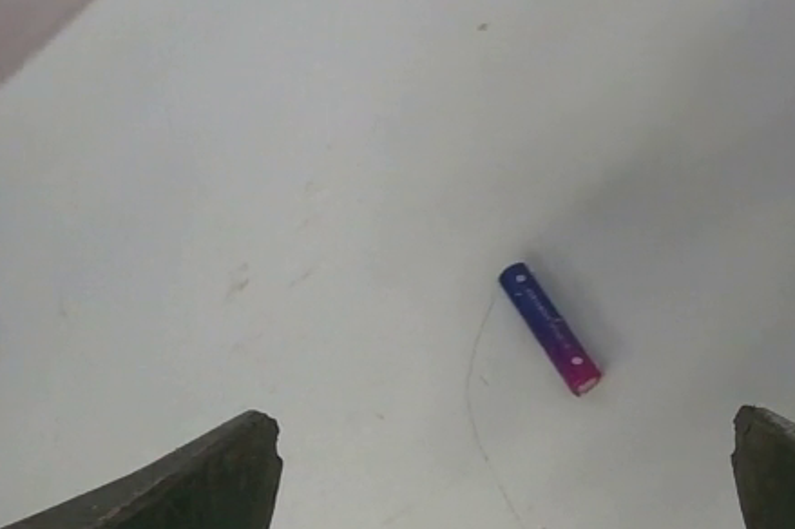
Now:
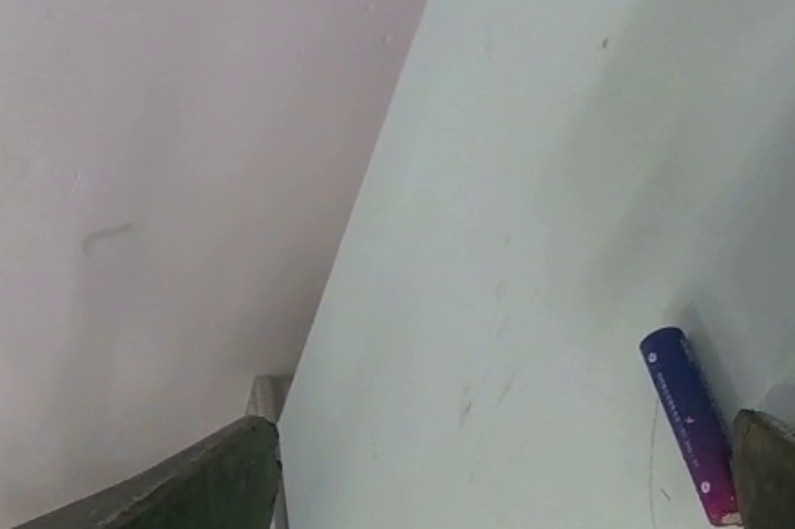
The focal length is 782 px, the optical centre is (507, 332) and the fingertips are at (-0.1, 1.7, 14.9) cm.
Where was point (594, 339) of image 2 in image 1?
[431, 255]
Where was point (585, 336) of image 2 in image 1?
[418, 249]
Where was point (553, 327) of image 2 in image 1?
[381, 235]
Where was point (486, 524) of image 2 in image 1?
[256, 390]
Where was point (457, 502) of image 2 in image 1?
[211, 368]
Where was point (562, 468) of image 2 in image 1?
[372, 350]
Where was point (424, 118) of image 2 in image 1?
out of view
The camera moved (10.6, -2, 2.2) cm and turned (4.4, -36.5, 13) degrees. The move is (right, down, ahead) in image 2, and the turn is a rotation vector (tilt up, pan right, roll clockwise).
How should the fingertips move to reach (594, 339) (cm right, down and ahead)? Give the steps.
Same point in image 1: (431, 255)
Lens distortion: small
Without the rotation = (431, 255) rotated by (-4.4, 36.5, -13) degrees = (958, 268)
Parallax in x = 958 - 594 = 364 px
Pixels from centre = 958 - 507 = 451 px
Depth = (focal length · move right - pixels from centre · move ahead) / parallax = (782 · 10.6 - 451 · 2.2) / 364 = (8289.2 - 992.2) / 364 = 7297 / 364 = 20.0 cm
Right of the camera = (x - centre x) · depth / focal length = (594 - 507) · 20.0 / 782 = 2.2 cm
Down from the camera = (y - centre y) · depth / focal length = (339 - 332) · 20.0 / 782 = 0.2 cm
Offset = (right, down, depth) - fingertips = (2.2, 0.2, 20.0) - (-0.1, 1.7, 14.9) = (2.3, -1.5, 5.1) cm
Would closing now pinch that exact spot? no
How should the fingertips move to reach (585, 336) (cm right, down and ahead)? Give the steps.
Same point in image 1: (418, 249)
Lens distortion: small
Without the rotation = (418, 249) rotated by (-4.4, 36.5, -13) degrees = (940, 265)
Parallax in x = 940 - 585 = 355 px
Pixels from centre = 940 - 507 = 433 px
Depth = (focal length · move right - pixels from centre · move ahead) / parallax = (782 · 10.6 - 433 · 2.2) / 355 = (8289.2 - 952.6) / 355 = 7336.6 / 355 = 20.7 cm
Right of the camera = (x - centre x) · depth / focal length = (585 - 507) · 20.7 / 782 = 2.1 cm
Down from the camera = (y - centre y) · depth / focal length = (336 - 332) · 20.7 / 782 = 0.1 cm
Offset = (right, down, depth) - fingertips = (2.1, 0.1, 20.7) - (-0.1, 1.7, 14.9) = (2.2, -1.6, 5.8) cm
Would closing now pinch that exact spot? no
